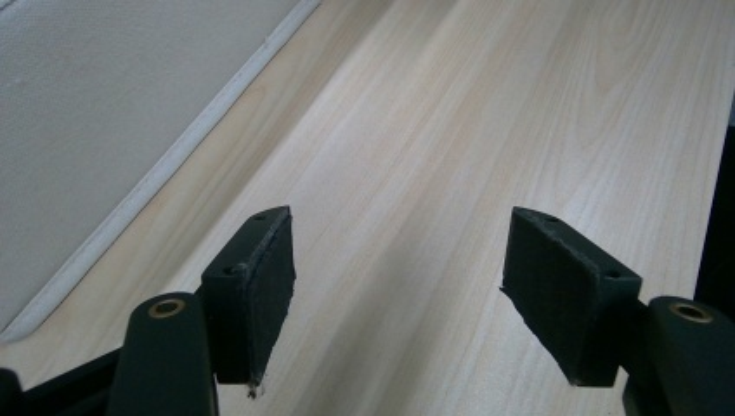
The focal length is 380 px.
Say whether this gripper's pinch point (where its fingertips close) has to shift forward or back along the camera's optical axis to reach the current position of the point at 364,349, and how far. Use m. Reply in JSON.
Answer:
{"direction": "forward", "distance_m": 0.046}

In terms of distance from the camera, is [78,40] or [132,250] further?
[132,250]

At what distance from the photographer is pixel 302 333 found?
160mm

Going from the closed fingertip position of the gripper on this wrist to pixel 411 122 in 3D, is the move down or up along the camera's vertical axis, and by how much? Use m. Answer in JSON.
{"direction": "up", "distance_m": 0.053}

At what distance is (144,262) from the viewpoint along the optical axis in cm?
16.9

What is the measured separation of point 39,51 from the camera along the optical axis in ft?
0.366

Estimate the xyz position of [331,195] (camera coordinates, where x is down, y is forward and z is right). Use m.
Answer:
(-0.006, 0.185, -0.017)

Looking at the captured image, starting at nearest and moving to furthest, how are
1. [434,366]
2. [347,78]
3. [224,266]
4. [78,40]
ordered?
[224,266] → [78,40] → [434,366] → [347,78]

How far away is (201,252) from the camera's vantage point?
17.2 cm

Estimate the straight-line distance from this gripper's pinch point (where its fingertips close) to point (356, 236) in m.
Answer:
0.067

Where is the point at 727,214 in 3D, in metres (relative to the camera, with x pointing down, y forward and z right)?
(0.004, 0.243, 0.236)

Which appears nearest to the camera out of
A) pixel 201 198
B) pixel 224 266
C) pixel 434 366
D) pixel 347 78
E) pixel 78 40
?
pixel 224 266

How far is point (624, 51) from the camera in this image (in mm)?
227

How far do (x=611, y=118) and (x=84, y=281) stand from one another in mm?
277

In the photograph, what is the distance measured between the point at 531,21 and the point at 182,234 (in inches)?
9.36

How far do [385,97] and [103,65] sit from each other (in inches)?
5.11

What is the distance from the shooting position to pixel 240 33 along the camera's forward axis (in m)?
0.188

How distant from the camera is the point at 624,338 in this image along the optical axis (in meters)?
0.070

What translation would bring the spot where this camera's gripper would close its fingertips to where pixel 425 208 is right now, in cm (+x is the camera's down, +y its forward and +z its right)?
(-0.6, 7.1, 1.9)

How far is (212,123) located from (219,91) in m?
0.018

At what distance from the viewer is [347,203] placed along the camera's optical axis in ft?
0.602

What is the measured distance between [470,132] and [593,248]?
0.438 feet

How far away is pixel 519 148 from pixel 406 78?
7.3cm

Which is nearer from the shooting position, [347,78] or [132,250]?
[132,250]

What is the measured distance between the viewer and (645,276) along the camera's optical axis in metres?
0.173

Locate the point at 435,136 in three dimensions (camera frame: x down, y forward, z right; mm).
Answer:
(-38, 200, 37)

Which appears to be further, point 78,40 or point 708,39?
point 708,39
